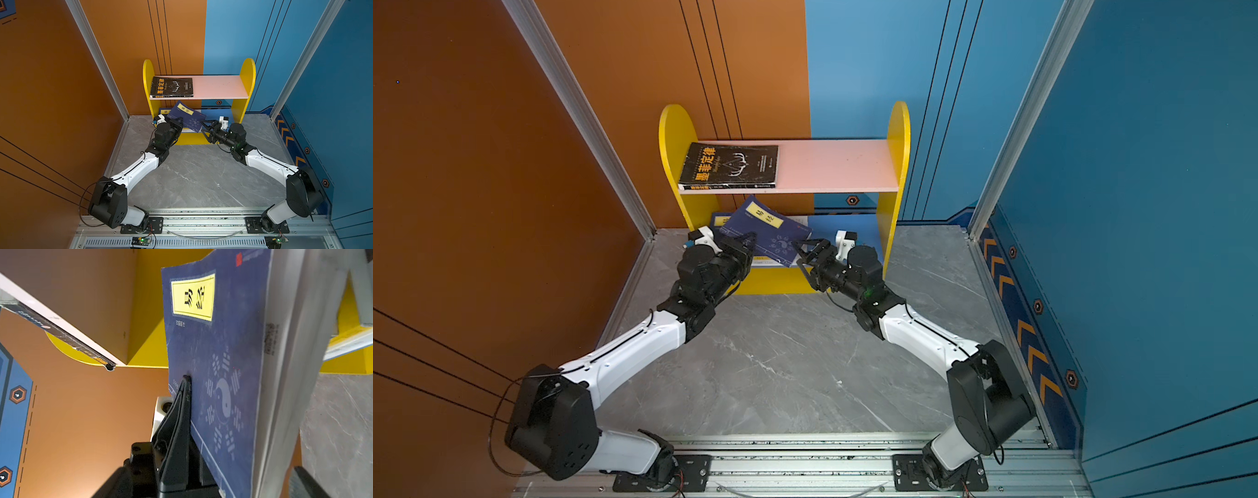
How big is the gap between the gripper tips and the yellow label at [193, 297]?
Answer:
12.7 centimeters
